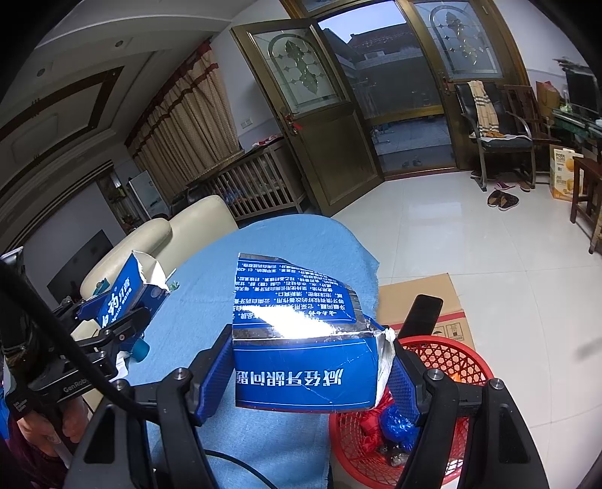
Point column 151, row 275 appears at a camera distance of 19.4 cm.
Depth-wise, point column 268, row 261 exceeds point column 177, row 401 by 7.9 cm.
Point column 177, row 401 and point column 268, row 261 are 9.6 cm apart.
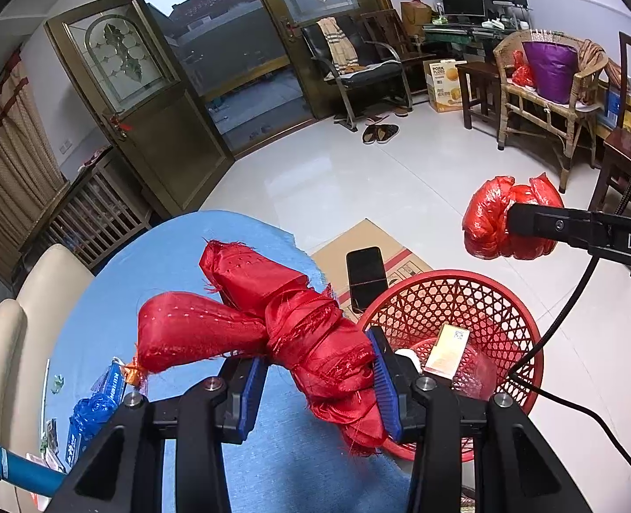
Point column 493, row 125 appears at a camera distance of 152.1 cm.
Depth-wise, point column 224, row 141 exceeds point column 299, row 51 by 45.1 cm.
Point column 146, row 162 and point column 274, row 173 are 101.2 cm apart.
